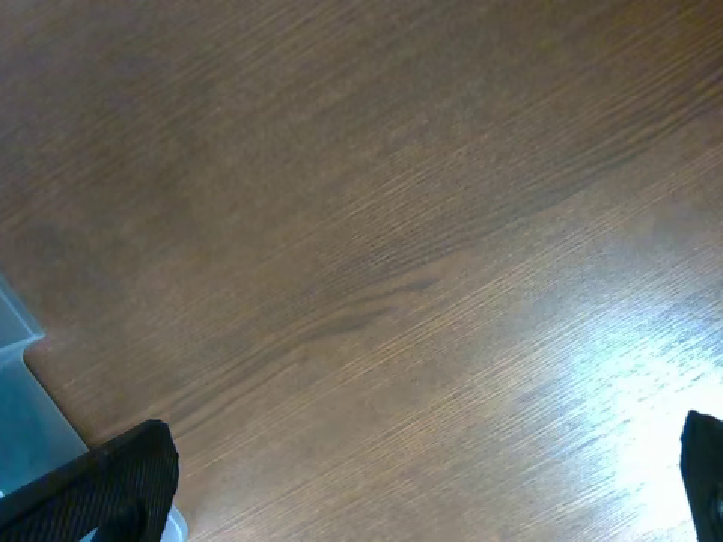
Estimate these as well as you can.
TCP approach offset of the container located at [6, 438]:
14 cm
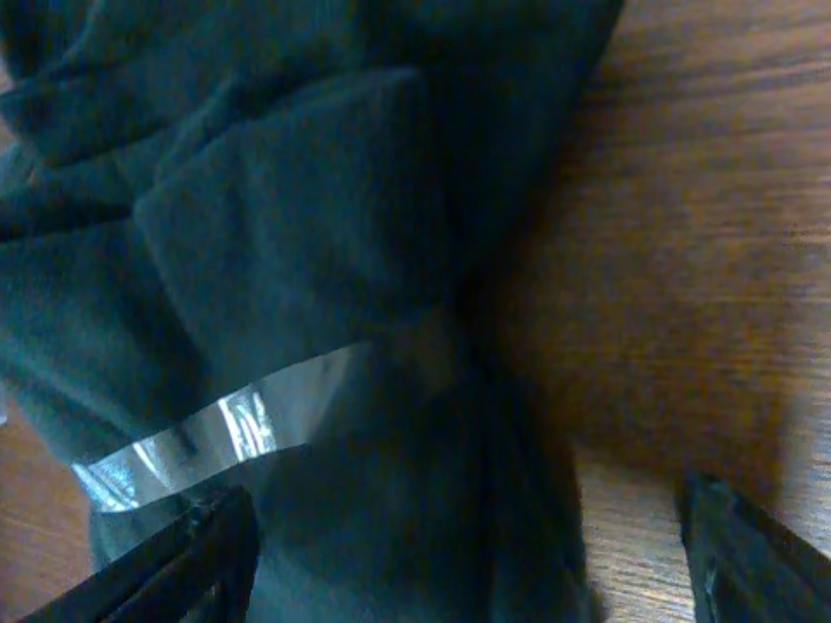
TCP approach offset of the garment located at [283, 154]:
2 cm
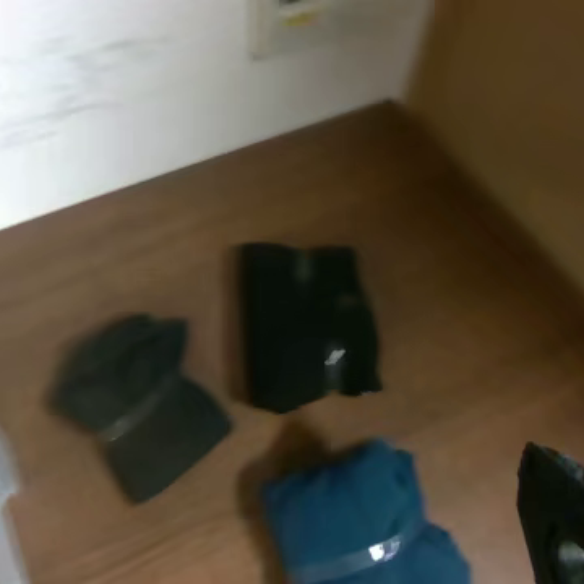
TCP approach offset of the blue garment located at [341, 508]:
23 cm
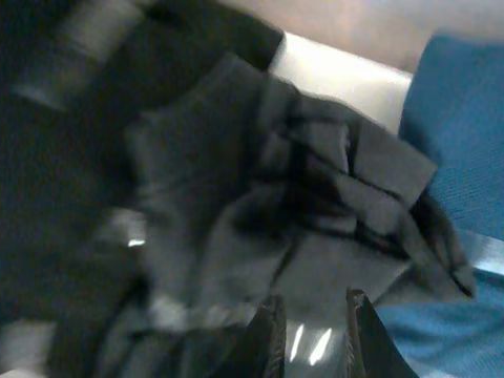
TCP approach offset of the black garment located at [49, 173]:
3 cm
